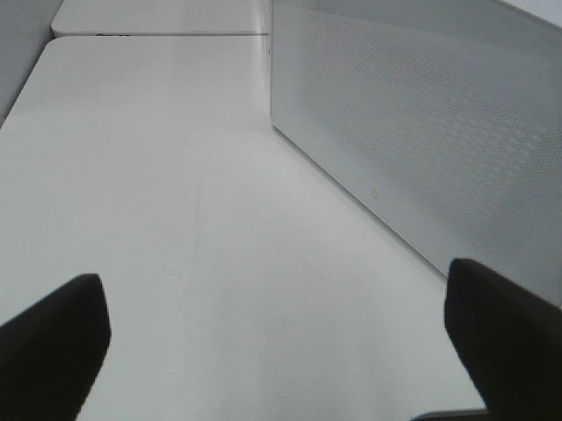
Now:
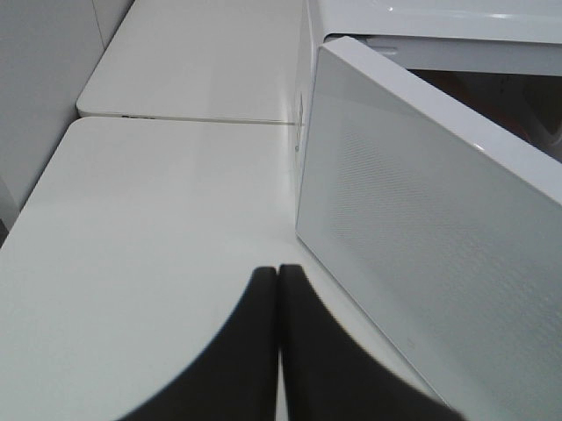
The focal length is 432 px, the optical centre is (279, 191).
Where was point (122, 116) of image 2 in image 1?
[97, 34]
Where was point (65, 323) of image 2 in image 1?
[56, 205]
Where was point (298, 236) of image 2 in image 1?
[273, 125]
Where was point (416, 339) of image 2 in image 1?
[381, 192]
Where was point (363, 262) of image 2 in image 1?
[330, 130]
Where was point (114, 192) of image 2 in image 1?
[94, 99]
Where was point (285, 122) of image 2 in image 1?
[259, 33]
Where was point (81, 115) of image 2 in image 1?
[56, 35]
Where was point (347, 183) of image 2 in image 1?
[310, 49]
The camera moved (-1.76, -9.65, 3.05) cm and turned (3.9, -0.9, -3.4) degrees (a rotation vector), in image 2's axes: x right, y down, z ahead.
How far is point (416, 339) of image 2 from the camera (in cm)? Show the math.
Same point in image 1: (381, 192)
Lens distortion: small
Corrected for the turn = (381, 192) rotated by (-3.9, 0.9, 3.4) degrees = (387, 228)
Parallax in y = 228 - 339 = -111 px
Pixels from centre = 228 - 191 = 37 px
Depth = (focal length × move down - pixels from centre × move ahead) / parallax = (432 × (-9.65) - 37 × 3.05) / (-111) = (-4168.8 - 112.85) / (-111) = -4281.65 / (-111) = 38.6 cm
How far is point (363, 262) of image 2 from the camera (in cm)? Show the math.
Same point in image 1: (330, 130)
Lens distortion: small
Corrected for the turn = (330, 130) rotated by (-3.9, 0.9, 3.4) degrees = (339, 163)
Parallax in y = 163 - 262 = -99 px
Pixels from centre = 163 - 191 = -28 px
Depth = (focal length × move down - pixels from centre × move ahead) / parallax = (432 × (-9.65) - (-28) × 3.05) / (-99) = (-4168.8 - (-85.4)) / (-99) = -4083.4 / (-99) = 41.2 cm
